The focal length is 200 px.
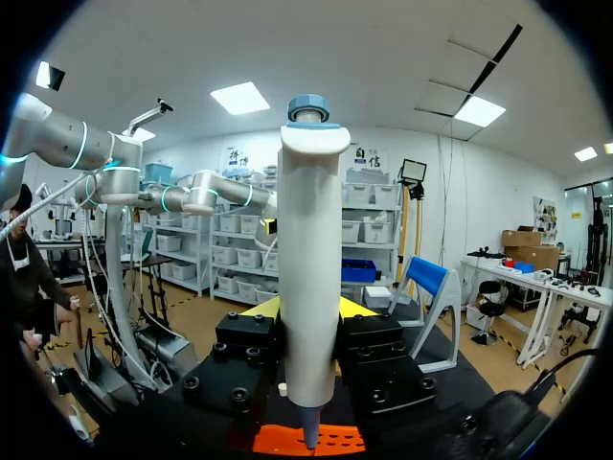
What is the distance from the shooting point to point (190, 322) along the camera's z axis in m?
1.695

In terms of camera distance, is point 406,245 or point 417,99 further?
point 406,245

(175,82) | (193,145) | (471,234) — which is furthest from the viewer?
(193,145)

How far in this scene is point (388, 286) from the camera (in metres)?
2.053

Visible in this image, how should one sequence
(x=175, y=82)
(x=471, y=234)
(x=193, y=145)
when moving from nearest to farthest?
(x=175, y=82) → (x=471, y=234) → (x=193, y=145)

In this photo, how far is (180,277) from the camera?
263.0 centimetres

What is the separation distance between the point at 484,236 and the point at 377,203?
80.50 inches

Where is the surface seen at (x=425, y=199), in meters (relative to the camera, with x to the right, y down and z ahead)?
(1.621, -0.341, 2.511)

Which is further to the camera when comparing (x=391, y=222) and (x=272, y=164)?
(x=272, y=164)

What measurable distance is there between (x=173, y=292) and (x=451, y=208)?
4.279 metres

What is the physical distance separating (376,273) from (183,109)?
133.55 inches

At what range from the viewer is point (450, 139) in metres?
2.450

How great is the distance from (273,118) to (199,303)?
278.1 cm

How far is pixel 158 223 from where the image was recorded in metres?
2.782

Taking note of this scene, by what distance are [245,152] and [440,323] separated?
3718mm

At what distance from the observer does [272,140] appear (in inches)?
115.56

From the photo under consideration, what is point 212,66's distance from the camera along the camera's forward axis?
55.26 inches

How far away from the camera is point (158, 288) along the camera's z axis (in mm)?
2376

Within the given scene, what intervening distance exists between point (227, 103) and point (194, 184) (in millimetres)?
2060

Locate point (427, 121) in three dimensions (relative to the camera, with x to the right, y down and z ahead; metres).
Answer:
(1.624, -1.427, 2.201)

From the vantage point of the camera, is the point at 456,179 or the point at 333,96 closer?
the point at 333,96

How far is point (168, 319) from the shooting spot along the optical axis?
162.1 cm

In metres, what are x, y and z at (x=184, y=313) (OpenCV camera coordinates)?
(-1.470, 1.045, 1.846)
